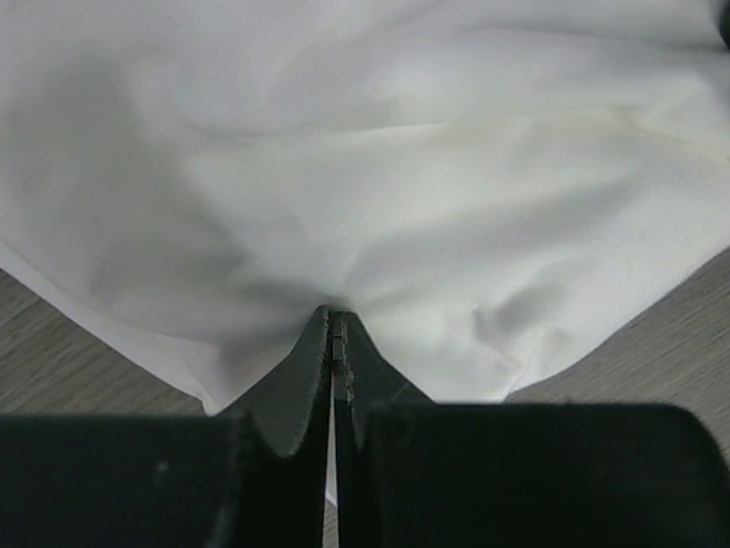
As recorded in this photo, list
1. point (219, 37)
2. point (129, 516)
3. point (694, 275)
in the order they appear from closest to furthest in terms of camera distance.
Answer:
1. point (129, 516)
2. point (219, 37)
3. point (694, 275)

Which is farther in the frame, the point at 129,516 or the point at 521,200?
the point at 521,200

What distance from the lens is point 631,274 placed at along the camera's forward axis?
0.154m

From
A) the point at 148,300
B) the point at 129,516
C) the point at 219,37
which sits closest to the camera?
the point at 129,516

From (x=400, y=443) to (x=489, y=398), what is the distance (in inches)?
5.30

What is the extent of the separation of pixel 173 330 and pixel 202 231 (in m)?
0.028

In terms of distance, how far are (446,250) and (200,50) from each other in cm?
7.4

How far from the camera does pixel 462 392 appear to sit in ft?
0.526

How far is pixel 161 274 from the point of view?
13.8 centimetres

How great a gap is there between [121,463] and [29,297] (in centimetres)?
12.7

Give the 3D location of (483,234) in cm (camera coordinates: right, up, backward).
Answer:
(3.0, 1.0, -14.4)

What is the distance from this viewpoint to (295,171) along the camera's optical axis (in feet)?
0.431

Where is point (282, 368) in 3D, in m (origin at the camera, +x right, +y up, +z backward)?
(-0.015, -0.017, -0.102)

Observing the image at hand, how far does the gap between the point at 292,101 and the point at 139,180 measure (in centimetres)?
4.0

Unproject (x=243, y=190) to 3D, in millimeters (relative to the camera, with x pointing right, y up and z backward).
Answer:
(-28, 19, -132)

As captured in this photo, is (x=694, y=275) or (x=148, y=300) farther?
(x=694, y=275)

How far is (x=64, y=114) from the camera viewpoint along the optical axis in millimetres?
123

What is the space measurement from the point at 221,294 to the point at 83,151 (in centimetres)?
4.6

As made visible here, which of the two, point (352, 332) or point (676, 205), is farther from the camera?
point (676, 205)

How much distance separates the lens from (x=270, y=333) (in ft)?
0.486

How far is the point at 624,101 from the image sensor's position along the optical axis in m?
0.135

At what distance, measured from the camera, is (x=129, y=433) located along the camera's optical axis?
3.3 cm

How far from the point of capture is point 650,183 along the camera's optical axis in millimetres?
144
